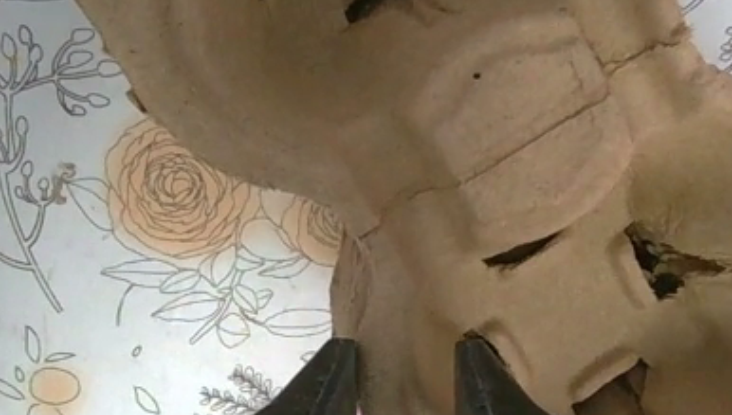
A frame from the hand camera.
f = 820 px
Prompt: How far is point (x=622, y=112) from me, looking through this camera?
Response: 0.146m.

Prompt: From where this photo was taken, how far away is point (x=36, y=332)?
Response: 0.220m.

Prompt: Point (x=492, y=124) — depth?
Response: 0.143m.

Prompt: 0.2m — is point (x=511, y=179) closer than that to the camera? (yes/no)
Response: Yes.

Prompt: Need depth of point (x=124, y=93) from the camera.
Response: 0.209m.

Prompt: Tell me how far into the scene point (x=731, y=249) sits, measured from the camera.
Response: 0.154m.

